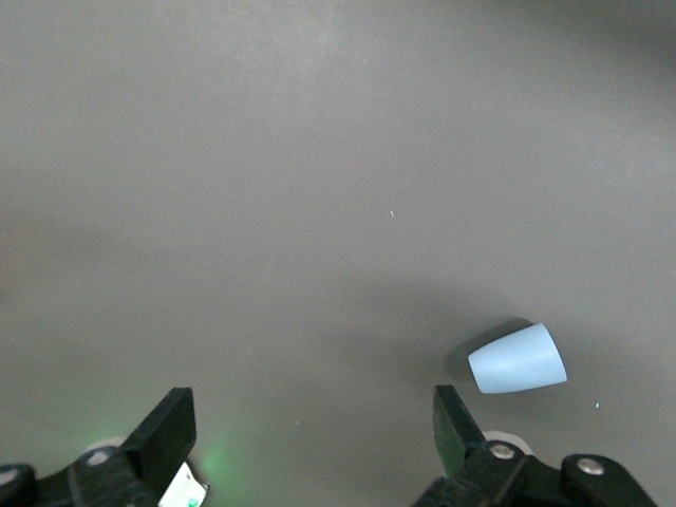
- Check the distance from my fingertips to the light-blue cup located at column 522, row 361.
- 0.418 meters
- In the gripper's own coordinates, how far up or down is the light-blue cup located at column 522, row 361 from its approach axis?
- down: 0.096 meters
